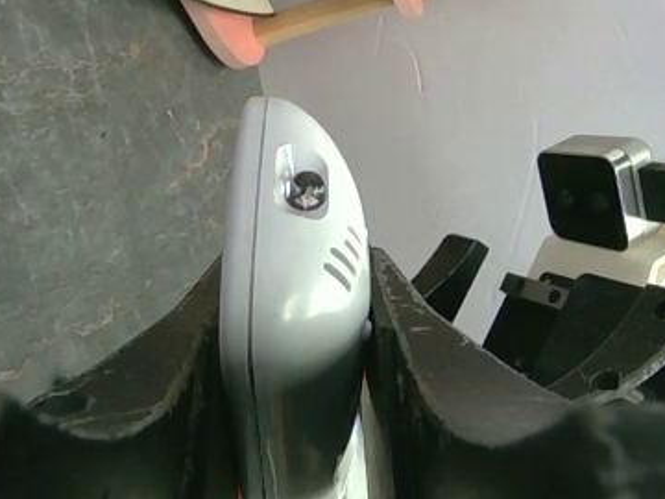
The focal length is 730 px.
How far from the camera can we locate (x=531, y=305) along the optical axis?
303 mm

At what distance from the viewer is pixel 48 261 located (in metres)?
0.390

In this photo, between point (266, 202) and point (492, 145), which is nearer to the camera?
point (266, 202)

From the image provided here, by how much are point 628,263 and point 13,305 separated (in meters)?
0.284

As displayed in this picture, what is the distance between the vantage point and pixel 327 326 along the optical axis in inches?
3.71

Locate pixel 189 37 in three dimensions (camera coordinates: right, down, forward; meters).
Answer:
(-0.127, -0.187, 0.622)

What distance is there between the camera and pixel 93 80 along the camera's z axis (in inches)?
18.26

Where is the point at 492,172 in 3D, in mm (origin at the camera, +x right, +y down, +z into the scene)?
(168, -82, 765)

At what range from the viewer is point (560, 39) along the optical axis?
2.427 ft

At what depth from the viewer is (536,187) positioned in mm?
757

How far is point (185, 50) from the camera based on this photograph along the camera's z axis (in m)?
0.609

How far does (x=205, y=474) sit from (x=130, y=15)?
503 millimetres

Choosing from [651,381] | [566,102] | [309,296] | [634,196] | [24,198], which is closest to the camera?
[309,296]

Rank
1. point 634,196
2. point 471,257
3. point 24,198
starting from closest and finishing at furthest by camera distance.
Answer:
point 634,196, point 471,257, point 24,198

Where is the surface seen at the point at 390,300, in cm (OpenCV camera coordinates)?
(0.9, 0.8, 11.6)

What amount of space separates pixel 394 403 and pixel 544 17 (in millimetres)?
735

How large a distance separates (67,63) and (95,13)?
2.38 inches

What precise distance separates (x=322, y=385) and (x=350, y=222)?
0.072 ft

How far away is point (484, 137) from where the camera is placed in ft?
2.507

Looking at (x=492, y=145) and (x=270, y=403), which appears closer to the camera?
(x=270, y=403)

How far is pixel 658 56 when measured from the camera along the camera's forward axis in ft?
2.364

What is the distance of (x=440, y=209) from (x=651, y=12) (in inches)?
11.54

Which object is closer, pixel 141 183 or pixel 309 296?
pixel 309 296
